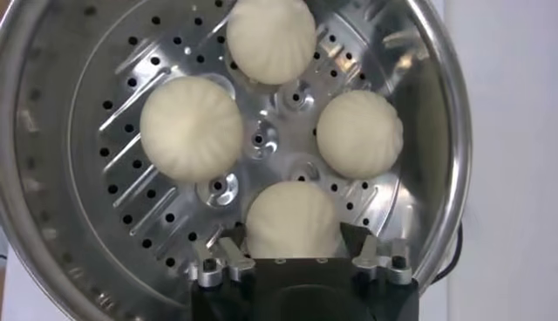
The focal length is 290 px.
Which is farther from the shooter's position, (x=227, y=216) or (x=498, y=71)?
(x=498, y=71)

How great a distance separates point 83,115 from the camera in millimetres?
204

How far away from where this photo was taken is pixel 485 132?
42.4cm

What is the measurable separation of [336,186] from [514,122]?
0.333m

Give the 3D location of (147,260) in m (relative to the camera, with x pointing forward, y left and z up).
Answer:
(0.210, 0.098, -0.070)

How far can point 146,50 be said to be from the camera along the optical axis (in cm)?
22.0

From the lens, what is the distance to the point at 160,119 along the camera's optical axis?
17.8 centimetres

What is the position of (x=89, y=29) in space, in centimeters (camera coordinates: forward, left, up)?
(19.7, 13.3, 9.3)

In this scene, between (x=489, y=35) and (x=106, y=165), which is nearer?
(x=106, y=165)

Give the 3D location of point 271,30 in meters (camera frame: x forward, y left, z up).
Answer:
(0.195, 0.007, 0.090)

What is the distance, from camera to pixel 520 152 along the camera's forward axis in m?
0.408

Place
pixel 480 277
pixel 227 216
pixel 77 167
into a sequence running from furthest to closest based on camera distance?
pixel 480 277 → pixel 227 216 → pixel 77 167

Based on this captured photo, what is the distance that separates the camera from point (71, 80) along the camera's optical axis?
7.78 inches

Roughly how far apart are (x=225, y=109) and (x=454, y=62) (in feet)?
0.597

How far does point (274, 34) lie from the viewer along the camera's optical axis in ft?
0.644

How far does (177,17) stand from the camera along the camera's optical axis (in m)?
0.227

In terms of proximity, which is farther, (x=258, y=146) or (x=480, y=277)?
(x=480, y=277)

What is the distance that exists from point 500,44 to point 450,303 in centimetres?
38.9

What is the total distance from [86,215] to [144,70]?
113 mm

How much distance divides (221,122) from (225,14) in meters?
0.106

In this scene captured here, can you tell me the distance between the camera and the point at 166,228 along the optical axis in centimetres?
21.7

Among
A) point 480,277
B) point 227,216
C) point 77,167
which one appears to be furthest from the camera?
point 480,277

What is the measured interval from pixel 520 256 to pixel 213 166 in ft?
1.460
